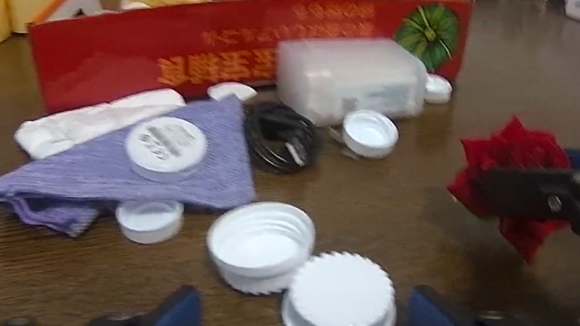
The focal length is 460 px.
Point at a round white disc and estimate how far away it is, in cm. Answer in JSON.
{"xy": [166, 146], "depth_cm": 21.6}
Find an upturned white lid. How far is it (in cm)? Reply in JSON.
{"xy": [261, 244], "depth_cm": 17.2}
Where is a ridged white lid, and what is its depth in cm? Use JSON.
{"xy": [339, 311], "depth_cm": 14.9}
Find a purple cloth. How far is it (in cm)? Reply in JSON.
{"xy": [125, 170], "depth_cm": 21.0}
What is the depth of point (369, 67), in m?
0.270
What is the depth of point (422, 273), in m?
0.185
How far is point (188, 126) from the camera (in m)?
0.229
